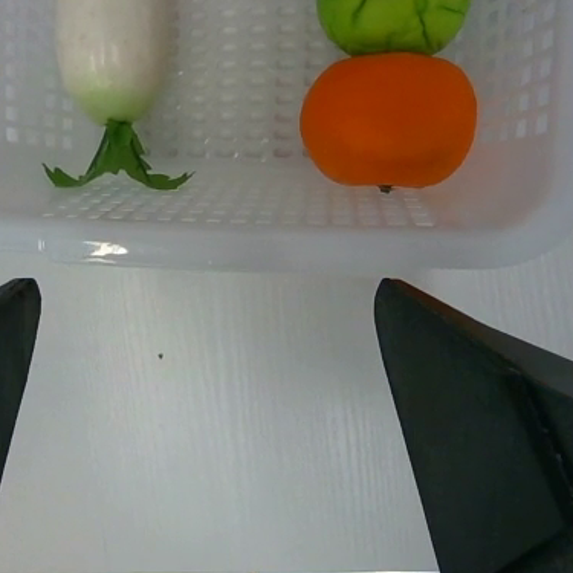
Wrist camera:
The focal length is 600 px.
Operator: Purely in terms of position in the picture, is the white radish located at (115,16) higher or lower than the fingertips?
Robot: higher
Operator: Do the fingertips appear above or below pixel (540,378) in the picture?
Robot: above
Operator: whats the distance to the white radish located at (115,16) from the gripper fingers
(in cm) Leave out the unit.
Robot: 18.1
